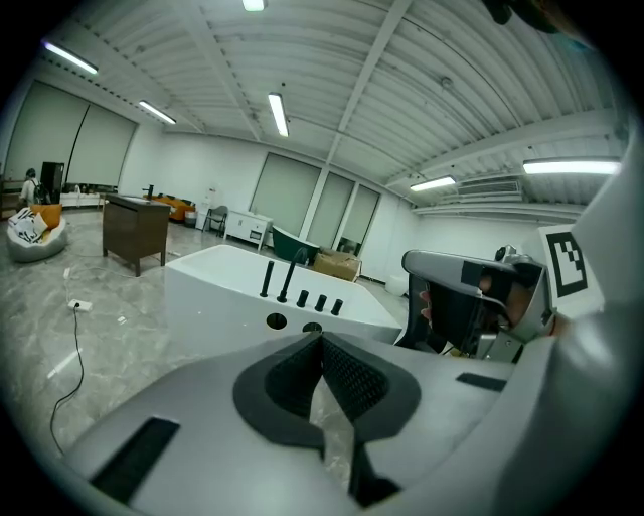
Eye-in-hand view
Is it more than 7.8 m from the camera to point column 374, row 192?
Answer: no
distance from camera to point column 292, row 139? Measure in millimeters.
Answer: 3253 mm
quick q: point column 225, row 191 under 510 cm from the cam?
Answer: yes
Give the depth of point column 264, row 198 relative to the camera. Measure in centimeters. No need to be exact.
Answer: 393 cm
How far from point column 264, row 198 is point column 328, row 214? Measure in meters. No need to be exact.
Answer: 1.87 m
